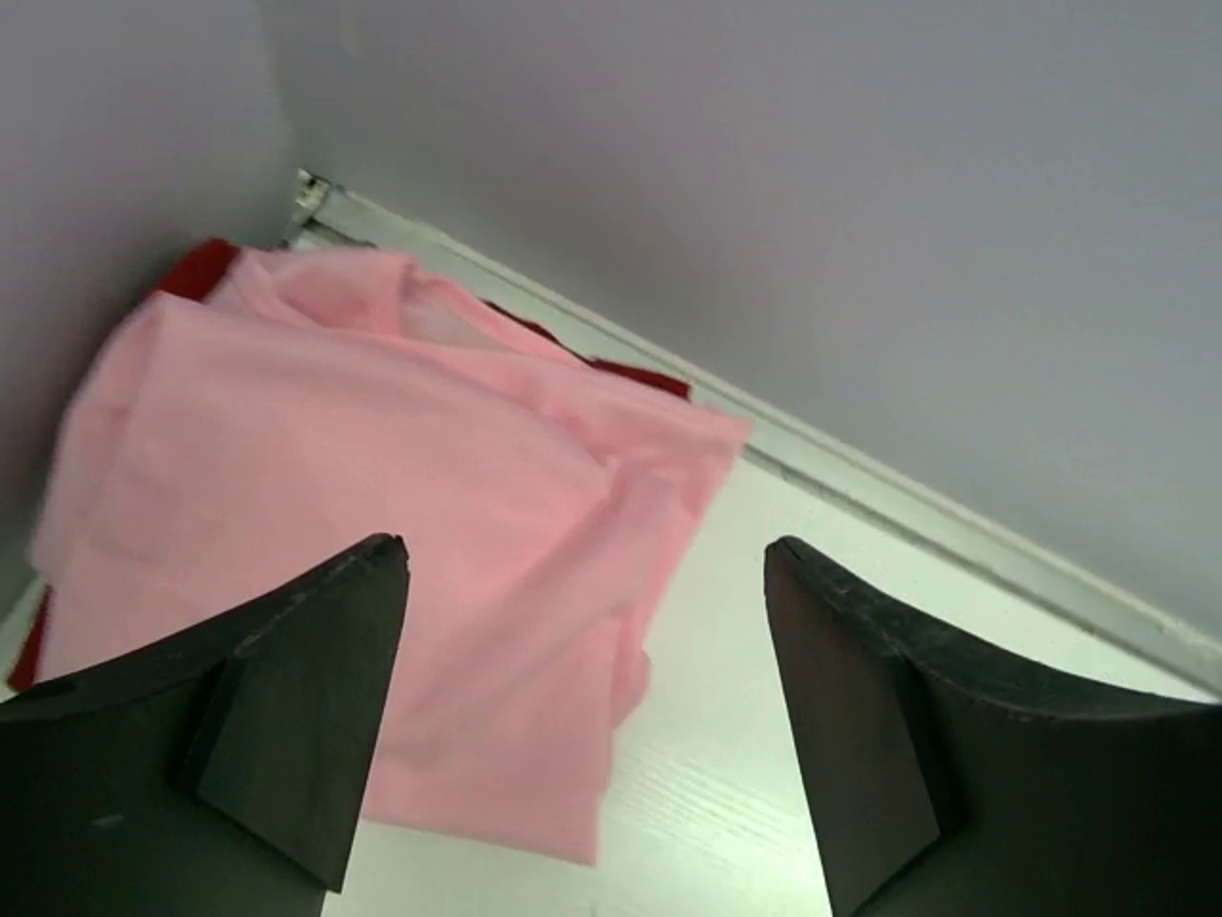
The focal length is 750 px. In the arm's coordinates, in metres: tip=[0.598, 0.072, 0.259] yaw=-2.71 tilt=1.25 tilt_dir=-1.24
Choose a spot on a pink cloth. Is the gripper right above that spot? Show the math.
Pink cloth: pixel (340, 400)
Spot straight below the gripper: (487, 646)
Error right in the picture ≈ -0.065 m
Error up in the picture ≈ 0.088 m
Picture right, in the arm's axes = (cos(yaw), sin(yaw)) = (cos(-2.71), sin(-2.71)) = (-0.908, -0.418)
Picture up, in the arm's axes = (-sin(yaw), cos(yaw)) = (0.418, -0.908)
Move = error right × picture right + error up × picture up = -0.065 × (-0.908, -0.418) + 0.088 × (0.418, -0.908) = (0.096, -0.053) m
New position = tip + move = (0.598, 0.072) + (0.096, -0.053) = (0.694, 0.019) m
Distance to move = √(0.096² + (-0.053)²) = 0.110 m
Lined up (within 0.02 m)? 0.110 ≥ 0.02, so no
